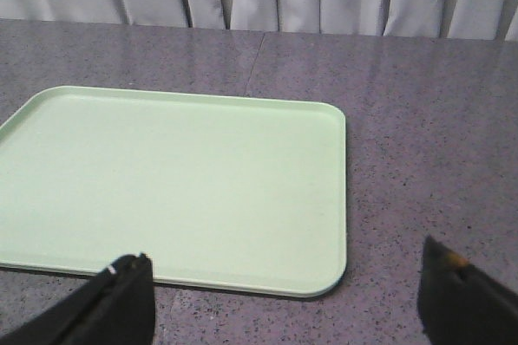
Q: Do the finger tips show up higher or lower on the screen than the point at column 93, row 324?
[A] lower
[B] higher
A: [B] higher
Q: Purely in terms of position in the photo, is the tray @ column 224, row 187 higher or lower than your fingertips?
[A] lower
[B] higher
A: [B] higher
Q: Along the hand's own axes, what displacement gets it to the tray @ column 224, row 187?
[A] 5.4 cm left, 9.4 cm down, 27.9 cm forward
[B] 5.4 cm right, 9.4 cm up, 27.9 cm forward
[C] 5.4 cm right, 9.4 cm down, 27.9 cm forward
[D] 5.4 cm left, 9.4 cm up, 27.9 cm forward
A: [A] 5.4 cm left, 9.4 cm down, 27.9 cm forward
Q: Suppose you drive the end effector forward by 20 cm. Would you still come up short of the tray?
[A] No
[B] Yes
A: [B] Yes
